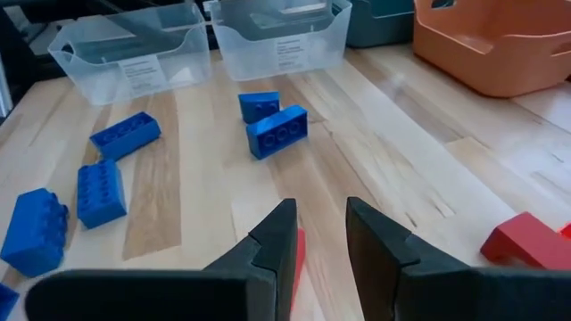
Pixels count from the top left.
How far are you from the blue block located at 118,141? Measure from the fingertips. Measure in centimetres. Leave out the unit.

27.9

In the wrist view, how should the gripper be shifted to sit in line with the red block located at 522,240? Measure in centimetres.

13.5 to the right / 5.4 down

Moving forward 8 cm along where it's aimed, does the hand stay short of the red block located at 522,240?

No

